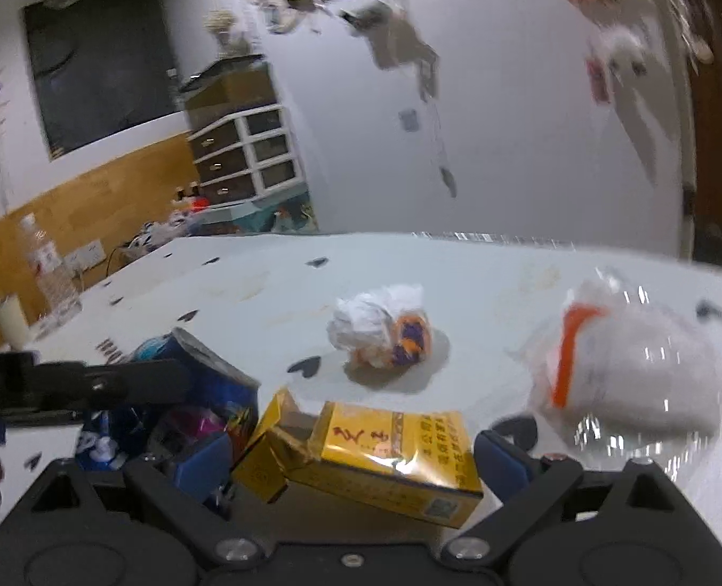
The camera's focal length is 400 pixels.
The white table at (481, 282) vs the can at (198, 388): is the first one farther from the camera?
yes

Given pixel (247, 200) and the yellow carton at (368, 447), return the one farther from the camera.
pixel (247, 200)

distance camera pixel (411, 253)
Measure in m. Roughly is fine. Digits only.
0.44

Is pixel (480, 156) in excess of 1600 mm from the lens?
no

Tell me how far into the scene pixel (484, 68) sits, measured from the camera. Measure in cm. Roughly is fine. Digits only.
78

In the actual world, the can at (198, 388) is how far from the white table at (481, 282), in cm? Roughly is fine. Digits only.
26

